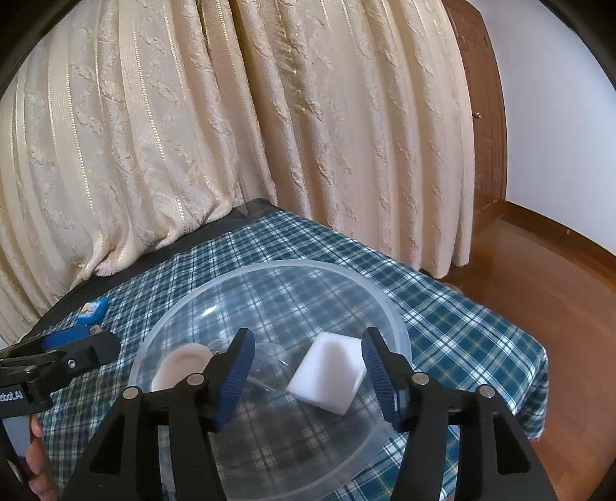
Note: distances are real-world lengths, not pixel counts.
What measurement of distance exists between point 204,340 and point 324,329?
4.83 inches

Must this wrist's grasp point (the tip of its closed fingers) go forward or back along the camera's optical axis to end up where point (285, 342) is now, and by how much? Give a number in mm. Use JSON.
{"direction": "forward", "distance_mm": 72}

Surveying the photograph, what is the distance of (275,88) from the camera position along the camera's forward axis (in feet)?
1.465

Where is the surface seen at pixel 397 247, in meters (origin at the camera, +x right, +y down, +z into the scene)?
(0.399, -0.106, 1.018)

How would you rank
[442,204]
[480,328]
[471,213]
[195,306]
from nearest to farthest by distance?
[480,328] < [195,306] < [442,204] < [471,213]

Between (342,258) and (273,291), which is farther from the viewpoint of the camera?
(342,258)

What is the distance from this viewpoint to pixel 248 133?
1.684 feet

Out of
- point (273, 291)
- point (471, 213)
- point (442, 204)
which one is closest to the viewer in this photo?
point (273, 291)

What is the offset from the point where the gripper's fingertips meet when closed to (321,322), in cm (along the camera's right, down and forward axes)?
(1.0, 1.0, 8.3)

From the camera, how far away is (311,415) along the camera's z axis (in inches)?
5.51

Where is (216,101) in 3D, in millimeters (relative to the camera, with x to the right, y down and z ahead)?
(-214, -390, 414)

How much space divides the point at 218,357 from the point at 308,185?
61.1 centimetres

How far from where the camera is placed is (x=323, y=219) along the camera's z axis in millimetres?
709

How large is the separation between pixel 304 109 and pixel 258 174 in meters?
0.222

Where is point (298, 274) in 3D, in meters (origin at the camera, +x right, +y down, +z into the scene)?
(-0.012, 0.004, 0.259)

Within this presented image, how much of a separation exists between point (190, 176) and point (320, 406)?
573mm

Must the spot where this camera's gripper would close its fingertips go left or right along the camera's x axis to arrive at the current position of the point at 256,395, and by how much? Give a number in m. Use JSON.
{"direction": "left", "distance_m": 0.041}

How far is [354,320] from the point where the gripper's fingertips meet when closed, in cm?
8.6

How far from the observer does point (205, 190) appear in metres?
0.527

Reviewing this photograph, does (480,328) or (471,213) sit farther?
(471,213)

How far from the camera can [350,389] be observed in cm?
13.0

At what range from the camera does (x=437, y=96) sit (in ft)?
2.256

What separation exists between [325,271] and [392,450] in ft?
0.545

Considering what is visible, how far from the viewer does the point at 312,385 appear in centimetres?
13.7

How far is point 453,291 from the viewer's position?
0.200 meters

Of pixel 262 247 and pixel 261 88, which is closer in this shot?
pixel 262 247

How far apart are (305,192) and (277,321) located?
18.60 inches
